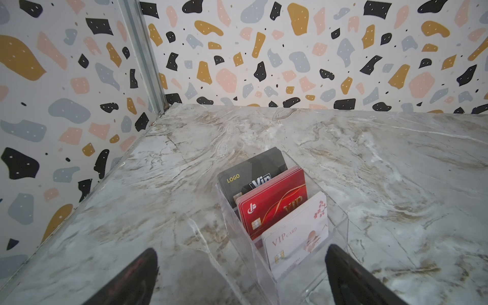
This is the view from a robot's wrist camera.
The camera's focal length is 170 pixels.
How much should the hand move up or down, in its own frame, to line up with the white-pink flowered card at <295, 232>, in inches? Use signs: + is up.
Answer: -1.8
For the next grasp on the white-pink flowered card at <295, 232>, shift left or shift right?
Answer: right
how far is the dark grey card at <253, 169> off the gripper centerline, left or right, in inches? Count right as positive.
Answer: +0.7
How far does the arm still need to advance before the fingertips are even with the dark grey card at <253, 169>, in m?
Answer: 0.110
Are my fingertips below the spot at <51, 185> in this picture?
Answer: yes
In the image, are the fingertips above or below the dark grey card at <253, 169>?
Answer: below
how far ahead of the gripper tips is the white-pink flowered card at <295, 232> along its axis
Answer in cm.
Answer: 5.9
